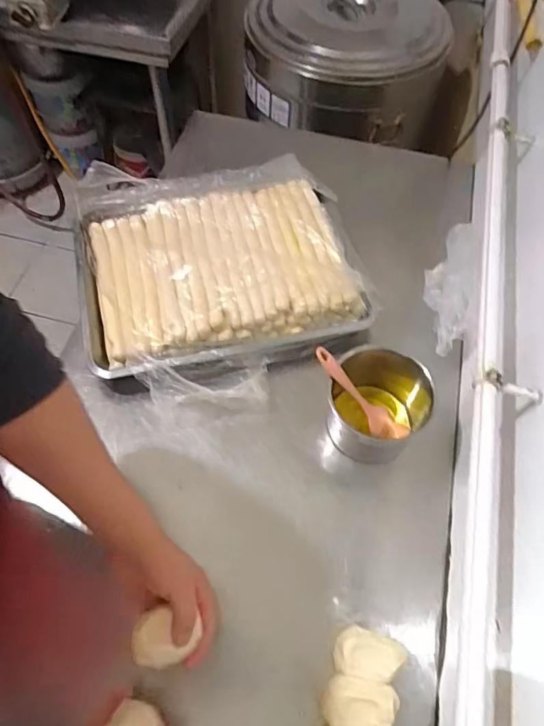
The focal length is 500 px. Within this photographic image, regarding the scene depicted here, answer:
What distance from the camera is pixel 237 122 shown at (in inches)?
45.28

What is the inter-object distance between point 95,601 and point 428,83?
1.250 m

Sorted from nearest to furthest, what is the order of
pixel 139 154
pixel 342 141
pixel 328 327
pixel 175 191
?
pixel 328 327 < pixel 175 191 < pixel 342 141 < pixel 139 154

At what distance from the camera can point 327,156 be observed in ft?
3.697

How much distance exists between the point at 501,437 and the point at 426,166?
74.1 centimetres

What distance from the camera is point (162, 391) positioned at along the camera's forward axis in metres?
0.671

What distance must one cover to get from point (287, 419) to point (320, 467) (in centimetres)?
8.4

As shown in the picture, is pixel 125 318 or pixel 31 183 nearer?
pixel 125 318

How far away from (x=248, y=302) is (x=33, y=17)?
101.9 cm

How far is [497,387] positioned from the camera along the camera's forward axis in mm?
476

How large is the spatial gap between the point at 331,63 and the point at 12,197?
1.370 metres

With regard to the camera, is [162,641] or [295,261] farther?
[295,261]

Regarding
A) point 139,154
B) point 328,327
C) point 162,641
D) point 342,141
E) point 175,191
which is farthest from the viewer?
point 139,154

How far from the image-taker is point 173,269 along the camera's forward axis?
2.559 ft

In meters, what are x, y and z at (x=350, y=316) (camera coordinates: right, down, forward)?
(0.121, -0.072, 0.765)

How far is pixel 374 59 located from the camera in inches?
41.76

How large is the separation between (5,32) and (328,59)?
0.746 meters

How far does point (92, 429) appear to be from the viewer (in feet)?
1.579

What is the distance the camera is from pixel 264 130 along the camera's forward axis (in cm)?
110.6

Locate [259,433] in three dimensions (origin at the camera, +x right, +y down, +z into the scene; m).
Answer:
(-0.018, 0.100, 0.703)

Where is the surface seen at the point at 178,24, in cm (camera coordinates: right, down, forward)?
(-20.7, -75.0, 110.3)

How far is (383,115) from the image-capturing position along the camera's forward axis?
1.157 m

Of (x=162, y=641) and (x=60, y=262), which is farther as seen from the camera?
(x=60, y=262)
